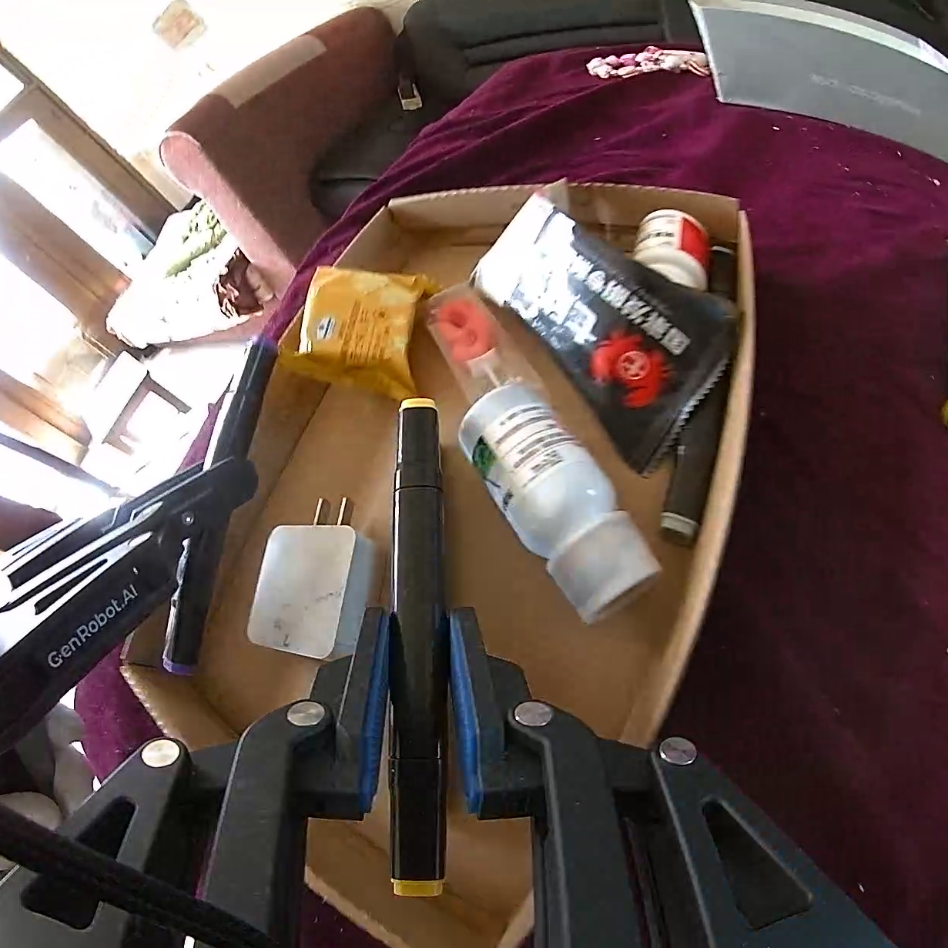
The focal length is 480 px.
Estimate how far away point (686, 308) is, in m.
0.132
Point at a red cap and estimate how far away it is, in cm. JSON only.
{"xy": [466, 330], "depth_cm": 20.5}
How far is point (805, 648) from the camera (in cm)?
10.8
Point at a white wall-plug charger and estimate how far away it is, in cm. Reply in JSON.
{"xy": [307, 589], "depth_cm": 16.9}
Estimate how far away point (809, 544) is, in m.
0.120
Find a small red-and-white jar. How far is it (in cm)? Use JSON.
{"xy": [670, 242], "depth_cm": 15.1}
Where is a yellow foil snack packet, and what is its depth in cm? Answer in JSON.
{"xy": [355, 328], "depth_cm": 19.8}
